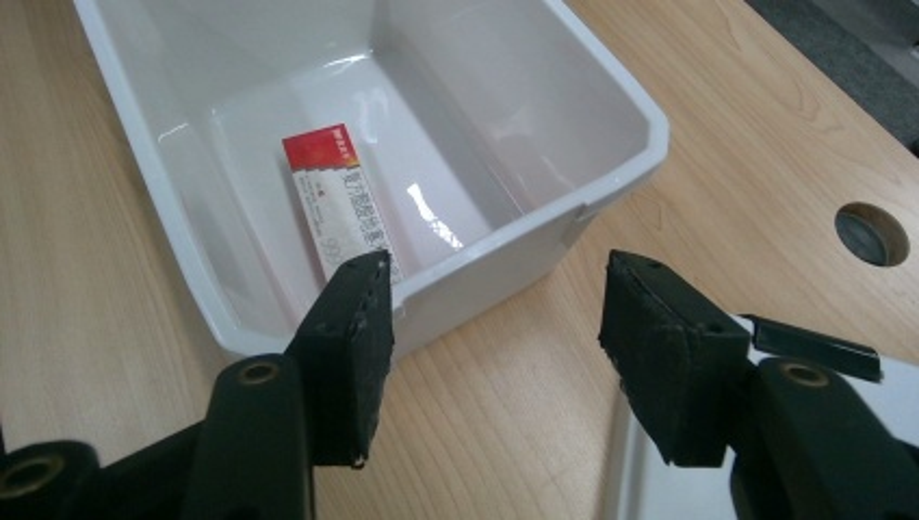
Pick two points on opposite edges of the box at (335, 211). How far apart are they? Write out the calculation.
Physical size ~ 3.9 cm
Opposite edges: (309, 221), (374, 198)
Apparent size = sqrt((374 - 309)**2 + (221 - 198)**2) = 69 px
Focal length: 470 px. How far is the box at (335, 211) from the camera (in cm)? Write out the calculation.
Depth = focal length * physical size / apparent size = 470 * 3.9 / 69 = 26.6 cm
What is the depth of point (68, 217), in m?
0.287
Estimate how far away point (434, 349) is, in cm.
26.9
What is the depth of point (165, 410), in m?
0.247
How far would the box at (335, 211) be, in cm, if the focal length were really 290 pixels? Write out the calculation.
Depth = focal length * physical size / apparent size = 290 * 3.9 / 69 = 16.4 cm
